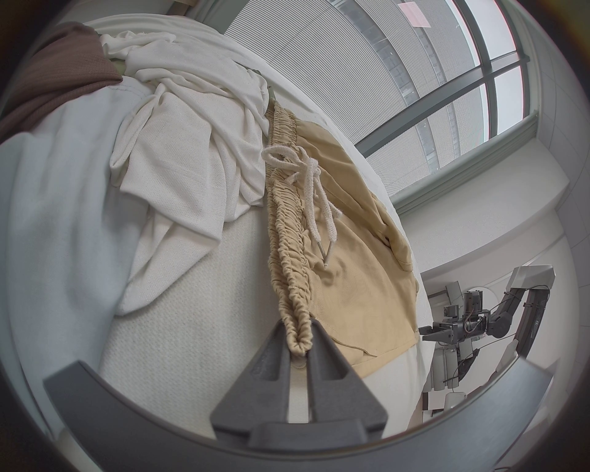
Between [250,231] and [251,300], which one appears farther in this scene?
[250,231]

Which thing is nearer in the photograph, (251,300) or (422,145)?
(251,300)

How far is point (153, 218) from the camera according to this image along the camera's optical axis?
0.058 metres

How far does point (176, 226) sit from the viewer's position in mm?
66

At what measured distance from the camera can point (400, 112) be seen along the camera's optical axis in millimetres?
949

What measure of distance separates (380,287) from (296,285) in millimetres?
201

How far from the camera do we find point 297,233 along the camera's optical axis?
108mm

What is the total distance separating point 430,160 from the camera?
1199 mm

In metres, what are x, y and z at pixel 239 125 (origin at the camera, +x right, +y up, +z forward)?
(-0.042, 0.086, 0.104)

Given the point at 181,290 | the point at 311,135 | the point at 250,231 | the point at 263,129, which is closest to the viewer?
the point at 181,290

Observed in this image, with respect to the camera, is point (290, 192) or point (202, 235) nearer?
point (202, 235)

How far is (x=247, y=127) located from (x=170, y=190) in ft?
0.279

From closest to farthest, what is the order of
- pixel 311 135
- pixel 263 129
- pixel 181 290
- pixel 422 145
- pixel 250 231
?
pixel 181 290 < pixel 250 231 < pixel 263 129 < pixel 311 135 < pixel 422 145

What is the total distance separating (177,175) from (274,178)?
3.16 inches

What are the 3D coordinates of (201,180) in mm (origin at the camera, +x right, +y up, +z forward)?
(-49, 29, 74)

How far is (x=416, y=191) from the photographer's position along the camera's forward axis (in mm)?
1422

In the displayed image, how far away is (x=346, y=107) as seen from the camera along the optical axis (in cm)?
95.5

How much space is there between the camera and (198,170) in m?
0.073

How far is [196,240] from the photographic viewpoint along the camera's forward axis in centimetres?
7.5

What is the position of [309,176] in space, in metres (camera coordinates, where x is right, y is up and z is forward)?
(0.012, 0.047, 0.122)

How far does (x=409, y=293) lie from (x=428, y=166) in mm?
1711

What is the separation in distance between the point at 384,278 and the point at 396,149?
1452mm

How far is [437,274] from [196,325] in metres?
2.539
